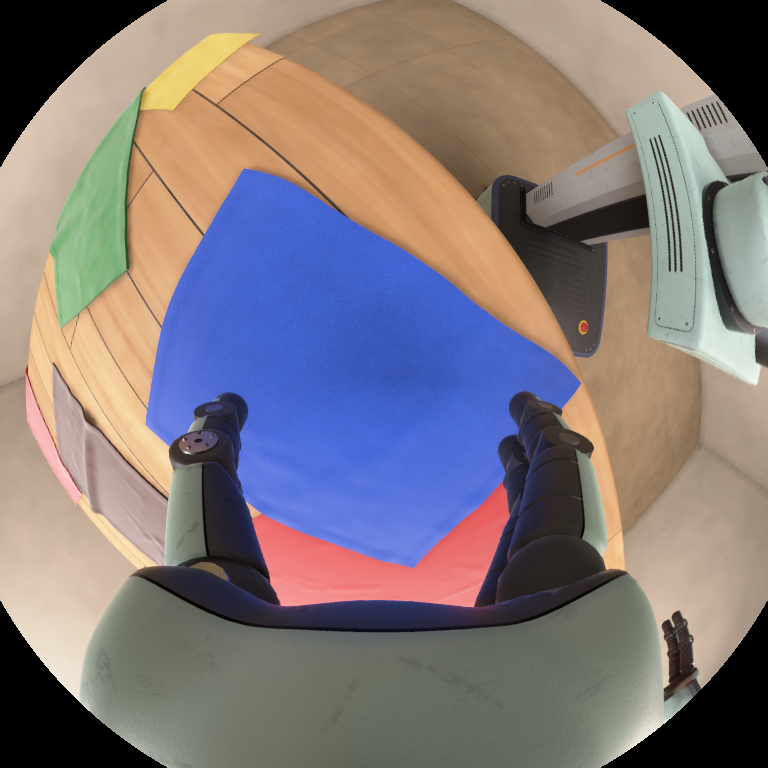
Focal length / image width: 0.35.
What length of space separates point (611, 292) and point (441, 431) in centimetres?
134.5

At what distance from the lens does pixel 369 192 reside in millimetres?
176

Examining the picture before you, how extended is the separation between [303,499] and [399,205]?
29.0 cm

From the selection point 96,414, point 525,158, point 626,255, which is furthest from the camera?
point 626,255

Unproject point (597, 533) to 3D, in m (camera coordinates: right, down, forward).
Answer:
(0.047, 0.033, 0.038)

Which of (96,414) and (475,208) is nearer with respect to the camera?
(475,208)

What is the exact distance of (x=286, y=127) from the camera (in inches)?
5.90

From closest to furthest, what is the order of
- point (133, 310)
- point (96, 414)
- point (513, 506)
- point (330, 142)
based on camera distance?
1. point (513, 506)
2. point (330, 142)
3. point (133, 310)
4. point (96, 414)

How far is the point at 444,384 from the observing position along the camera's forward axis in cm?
21.8

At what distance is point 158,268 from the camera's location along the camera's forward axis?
18.2 centimetres

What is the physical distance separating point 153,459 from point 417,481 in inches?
13.21

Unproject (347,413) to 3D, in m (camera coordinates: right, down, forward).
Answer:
(-0.031, 0.025, 0.225)

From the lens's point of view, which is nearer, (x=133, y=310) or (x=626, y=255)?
(x=133, y=310)

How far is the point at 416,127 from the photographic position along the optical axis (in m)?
0.708

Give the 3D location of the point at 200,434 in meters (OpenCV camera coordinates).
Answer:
(-0.073, 0.020, 0.086)

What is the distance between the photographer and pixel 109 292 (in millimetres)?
183

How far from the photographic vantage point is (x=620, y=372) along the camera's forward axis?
3.355 feet

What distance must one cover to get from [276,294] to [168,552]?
0.640 feet

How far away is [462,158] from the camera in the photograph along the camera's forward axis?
0.753 m

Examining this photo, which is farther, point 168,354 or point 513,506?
point 168,354

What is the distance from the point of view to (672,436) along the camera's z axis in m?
1.189

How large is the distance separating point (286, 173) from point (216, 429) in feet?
0.694

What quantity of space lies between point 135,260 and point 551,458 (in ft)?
1.239
